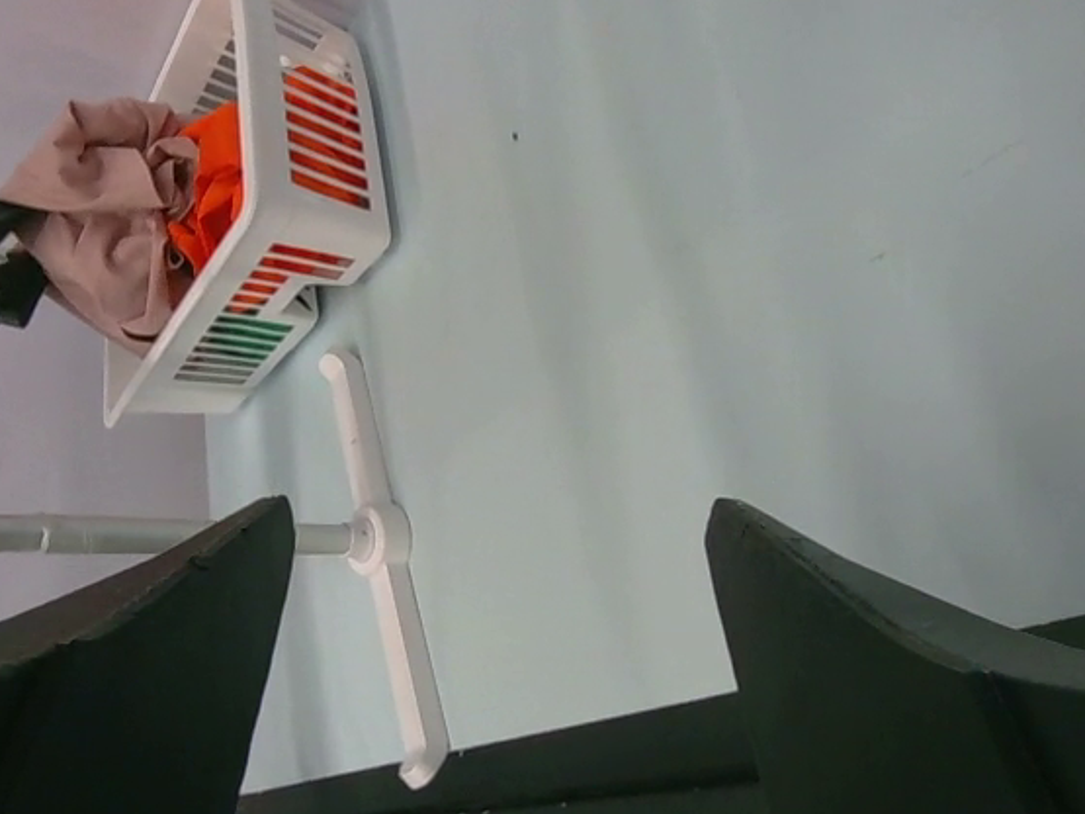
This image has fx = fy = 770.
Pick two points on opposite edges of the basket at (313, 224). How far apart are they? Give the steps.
Physical size ≈ 42.6 cm
Edge pixels: (226, 412), (299, 8)
Apparent size = √((299 - 226)² + (412 - 8)²) = 411 px
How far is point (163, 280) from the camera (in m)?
0.676
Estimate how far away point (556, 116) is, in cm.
51.8
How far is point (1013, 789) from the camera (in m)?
0.062
